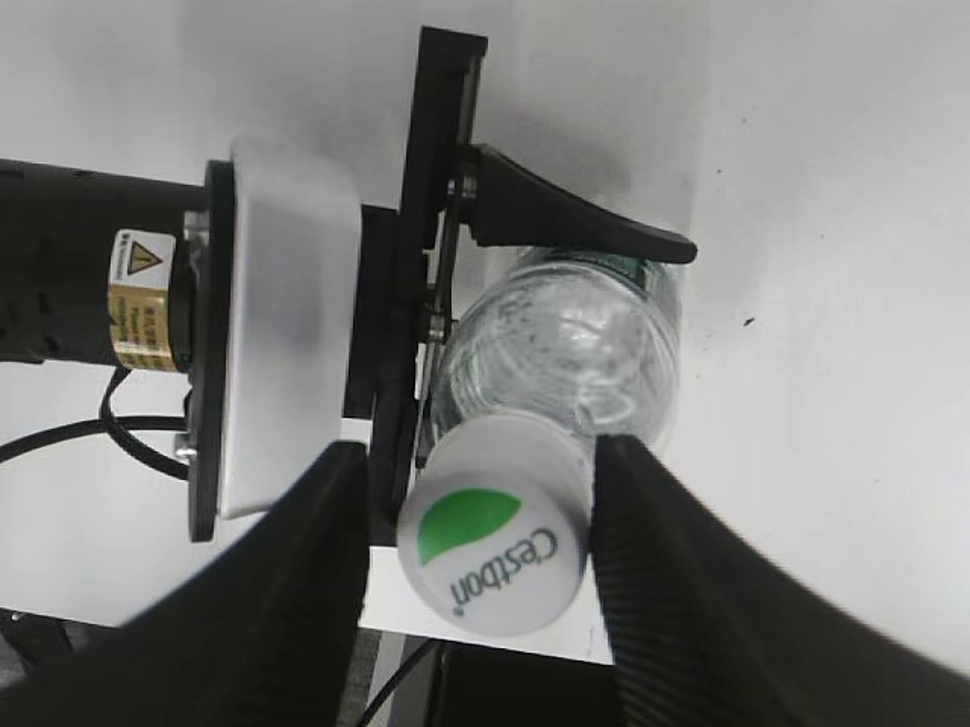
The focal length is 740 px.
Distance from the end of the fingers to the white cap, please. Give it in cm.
1.1
